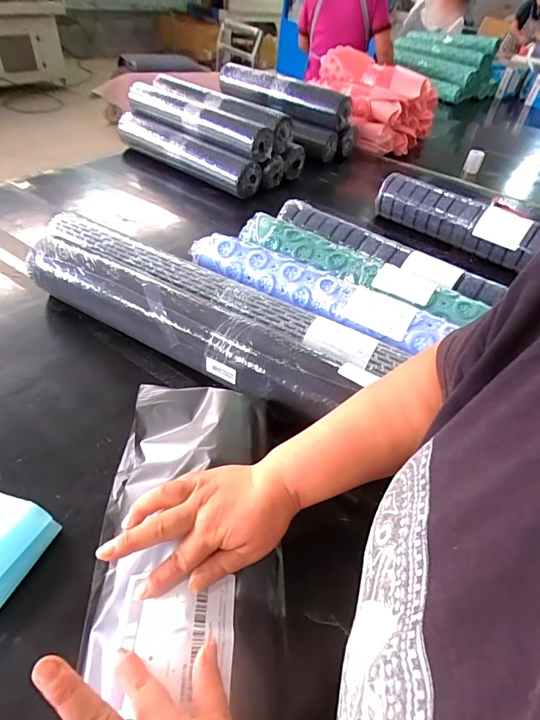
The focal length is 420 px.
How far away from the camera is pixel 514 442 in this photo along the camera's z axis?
19.8 cm

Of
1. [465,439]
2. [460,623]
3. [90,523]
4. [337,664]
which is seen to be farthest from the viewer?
[90,523]

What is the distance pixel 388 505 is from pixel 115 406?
16.97 inches

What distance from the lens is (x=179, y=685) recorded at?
0.308m

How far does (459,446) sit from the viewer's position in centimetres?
22.9

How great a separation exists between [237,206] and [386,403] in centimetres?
87.7

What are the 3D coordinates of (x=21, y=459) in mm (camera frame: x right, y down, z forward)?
(-305, 123, 511)

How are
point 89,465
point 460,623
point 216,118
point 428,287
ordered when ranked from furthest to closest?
point 216,118 → point 428,287 → point 89,465 → point 460,623

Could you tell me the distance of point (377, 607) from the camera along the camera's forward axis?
0.224 m

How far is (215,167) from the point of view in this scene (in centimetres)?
108.9

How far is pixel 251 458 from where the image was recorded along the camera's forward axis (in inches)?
18.51

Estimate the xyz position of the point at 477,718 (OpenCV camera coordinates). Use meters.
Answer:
(0.075, 0.130, 0.151)

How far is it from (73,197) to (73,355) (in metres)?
0.579

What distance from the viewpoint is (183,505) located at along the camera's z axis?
1.206 ft

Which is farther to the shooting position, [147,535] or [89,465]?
[89,465]

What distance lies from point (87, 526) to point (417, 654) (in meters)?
0.390

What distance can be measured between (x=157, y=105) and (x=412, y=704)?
1405 millimetres

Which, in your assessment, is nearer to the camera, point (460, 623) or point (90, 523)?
point (460, 623)

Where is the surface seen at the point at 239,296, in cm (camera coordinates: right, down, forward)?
(-4.8, -10.0, 65.4)

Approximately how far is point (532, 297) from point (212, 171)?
1.040 m

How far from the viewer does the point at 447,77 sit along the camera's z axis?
2.296 metres

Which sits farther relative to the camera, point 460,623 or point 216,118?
point 216,118

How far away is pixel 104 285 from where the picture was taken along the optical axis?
2.091 feet
